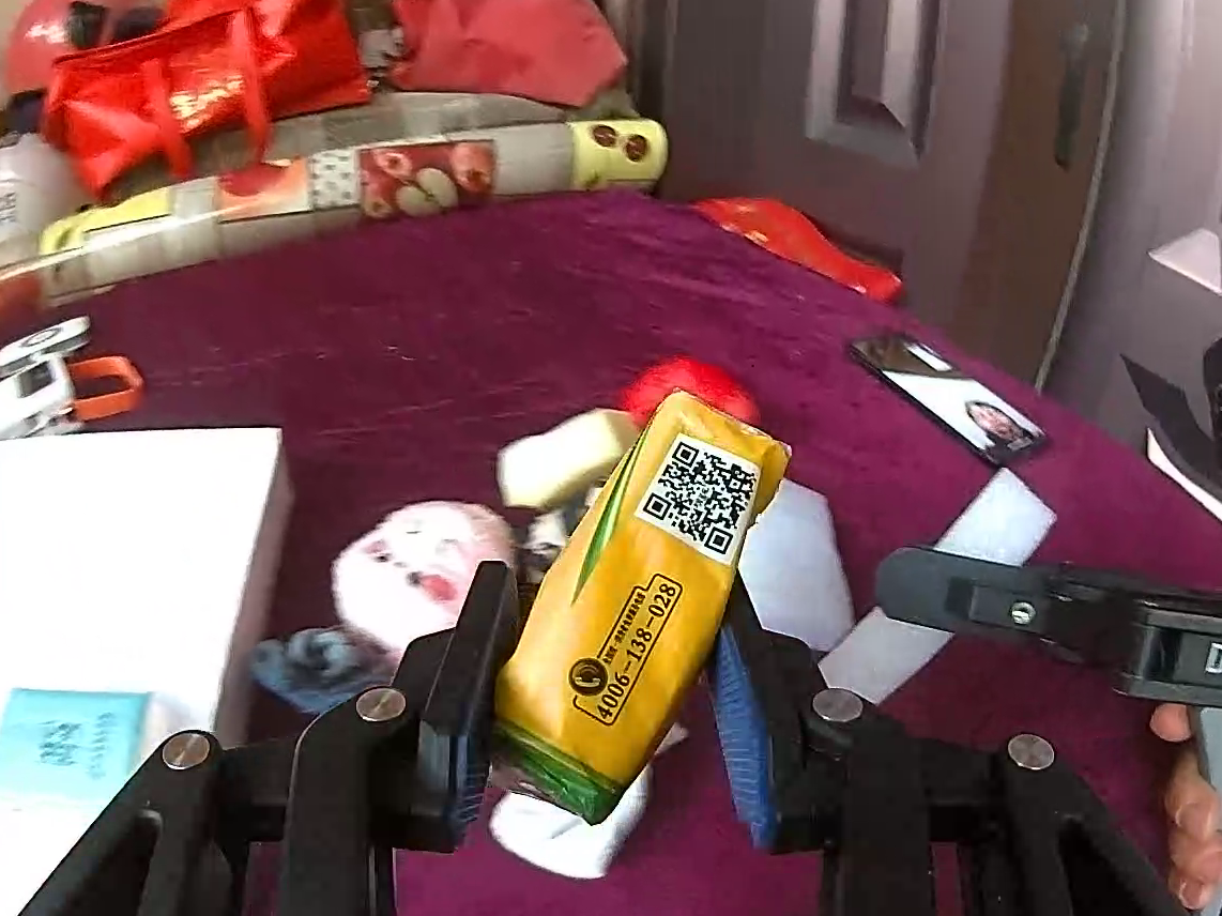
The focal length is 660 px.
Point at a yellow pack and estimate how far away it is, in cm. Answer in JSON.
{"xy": [638, 615], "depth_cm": 9.6}
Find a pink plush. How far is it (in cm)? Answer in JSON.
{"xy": [424, 566], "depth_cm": 23.4}
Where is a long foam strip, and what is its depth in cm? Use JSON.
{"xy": [1002, 522], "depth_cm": 14.0}
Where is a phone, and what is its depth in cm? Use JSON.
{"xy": [945, 395], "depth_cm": 41.8}
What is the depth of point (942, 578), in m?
0.139
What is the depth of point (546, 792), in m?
0.088
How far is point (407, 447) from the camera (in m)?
0.360
